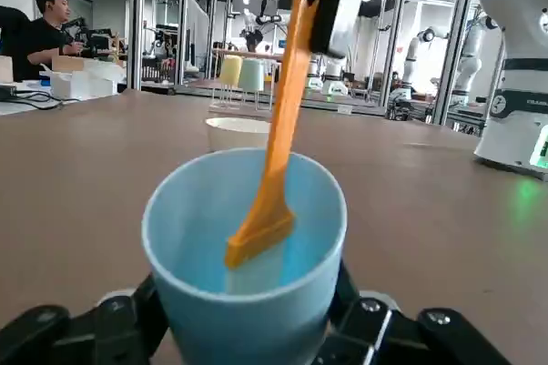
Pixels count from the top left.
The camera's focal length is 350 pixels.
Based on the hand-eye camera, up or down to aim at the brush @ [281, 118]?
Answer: Up
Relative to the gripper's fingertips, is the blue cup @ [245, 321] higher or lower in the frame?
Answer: Lower
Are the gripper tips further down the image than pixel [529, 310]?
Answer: No
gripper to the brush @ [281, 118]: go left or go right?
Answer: Right
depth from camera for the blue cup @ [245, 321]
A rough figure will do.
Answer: 4 inches
